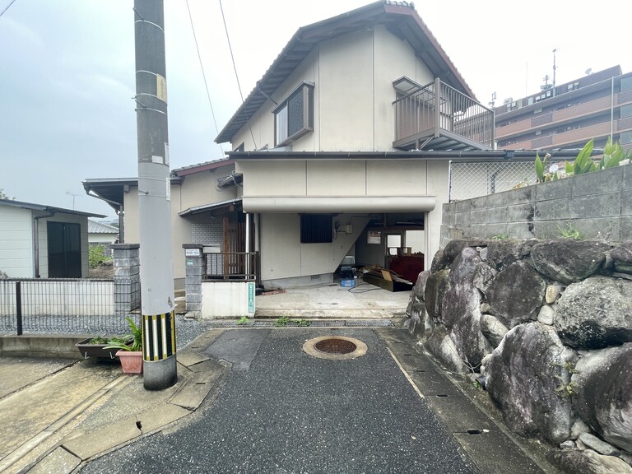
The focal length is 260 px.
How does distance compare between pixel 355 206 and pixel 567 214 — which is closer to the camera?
pixel 567 214

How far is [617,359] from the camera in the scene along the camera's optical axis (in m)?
1.91

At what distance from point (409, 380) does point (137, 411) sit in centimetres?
331

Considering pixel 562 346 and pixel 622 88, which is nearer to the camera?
pixel 562 346

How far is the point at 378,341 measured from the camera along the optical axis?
15.8ft

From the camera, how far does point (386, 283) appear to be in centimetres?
891

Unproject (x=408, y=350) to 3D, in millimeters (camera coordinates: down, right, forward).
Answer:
(1946, 1592, 4445)

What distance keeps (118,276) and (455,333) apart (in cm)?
684

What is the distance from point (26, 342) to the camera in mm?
4195

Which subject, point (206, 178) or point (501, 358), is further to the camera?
point (206, 178)

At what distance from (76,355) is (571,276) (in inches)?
262

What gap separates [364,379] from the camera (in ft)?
11.5

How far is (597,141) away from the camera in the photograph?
78.7 ft

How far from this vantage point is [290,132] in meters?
8.53

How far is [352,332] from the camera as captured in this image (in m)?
5.24

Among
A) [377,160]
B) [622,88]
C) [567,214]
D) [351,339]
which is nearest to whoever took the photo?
[567,214]

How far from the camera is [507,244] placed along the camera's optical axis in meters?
3.24

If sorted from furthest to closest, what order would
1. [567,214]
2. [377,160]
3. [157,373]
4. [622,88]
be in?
1. [622,88]
2. [377,160]
3. [157,373]
4. [567,214]

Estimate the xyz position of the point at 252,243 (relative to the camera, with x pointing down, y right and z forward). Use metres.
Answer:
(0.22, -2.00, 8.09)

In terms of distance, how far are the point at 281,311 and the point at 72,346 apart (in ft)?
12.3

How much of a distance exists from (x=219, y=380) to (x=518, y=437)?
11.3 feet

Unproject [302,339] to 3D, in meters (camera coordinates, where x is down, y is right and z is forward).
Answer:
(1.92, -0.25, 4.85)

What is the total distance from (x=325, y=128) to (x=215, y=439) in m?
7.58
